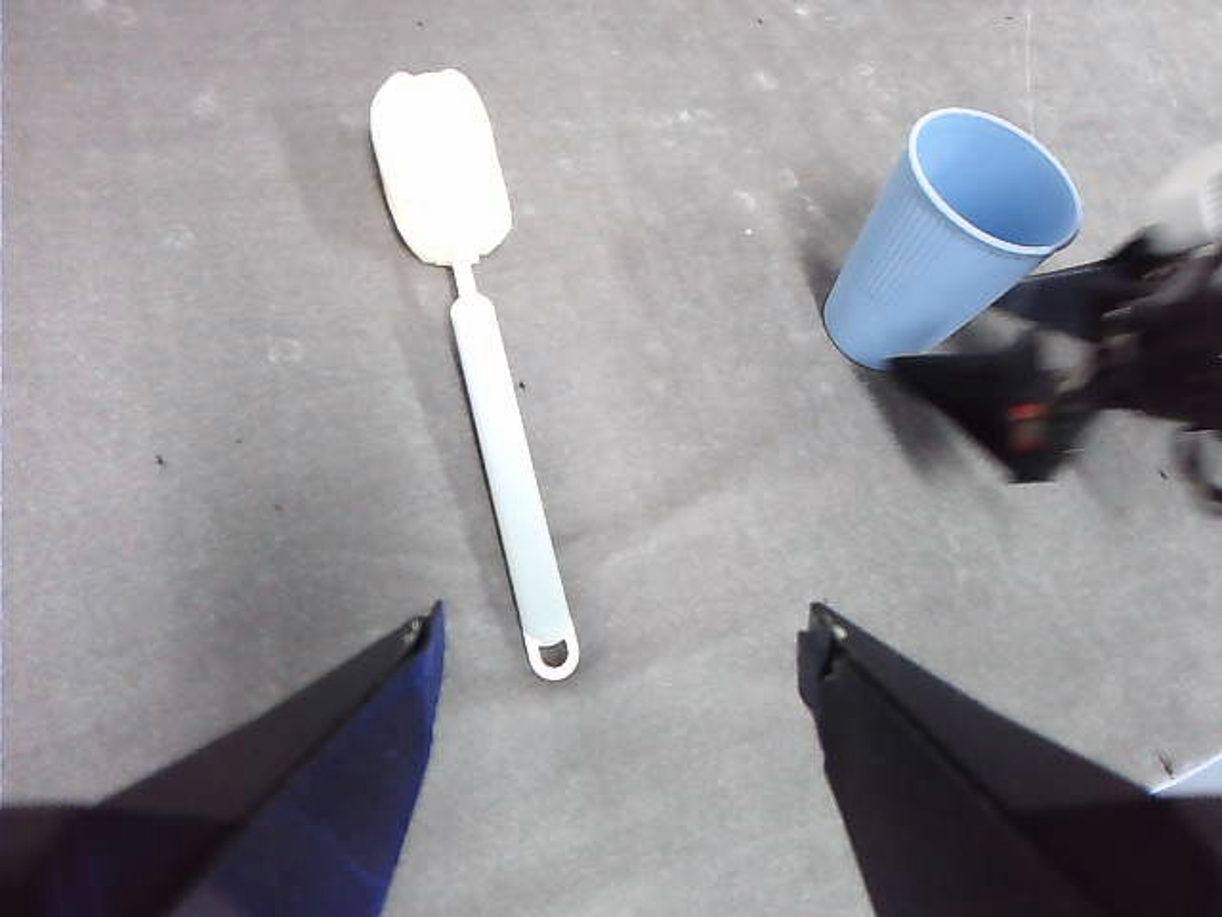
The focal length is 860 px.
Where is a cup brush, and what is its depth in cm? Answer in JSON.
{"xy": [503, 430], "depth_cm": 35.0}
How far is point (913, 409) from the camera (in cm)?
44.4
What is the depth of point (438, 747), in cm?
30.7
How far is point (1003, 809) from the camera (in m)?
0.078
